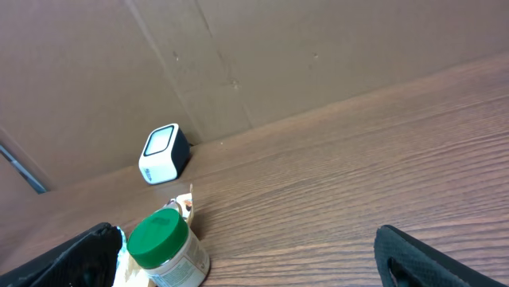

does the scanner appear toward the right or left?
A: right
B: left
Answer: B
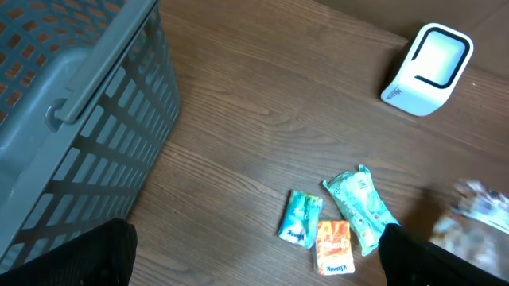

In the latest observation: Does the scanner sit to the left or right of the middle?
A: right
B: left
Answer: A
